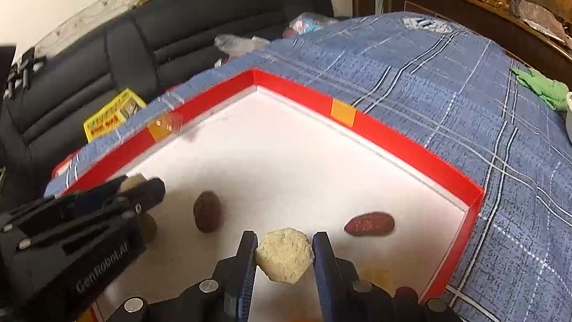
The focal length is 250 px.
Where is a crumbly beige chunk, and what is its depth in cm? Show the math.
Position in the image: (284, 256)
Edges: (267, 275), (303, 232)
Size in the image = √((303 − 267)² + (275 − 232)²) = 56 px
Physical size ≈ 2.5 cm
Distance = focal length × physical size / size in the image = 250 × 2.5 / 56 = 11.2 cm
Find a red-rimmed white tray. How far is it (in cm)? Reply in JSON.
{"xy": [401, 142], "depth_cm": 17.6}
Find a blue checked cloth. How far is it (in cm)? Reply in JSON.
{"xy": [470, 110], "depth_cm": 22.0}
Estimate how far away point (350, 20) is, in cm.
41.4
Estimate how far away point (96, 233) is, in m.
0.09
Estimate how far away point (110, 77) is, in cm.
79.2
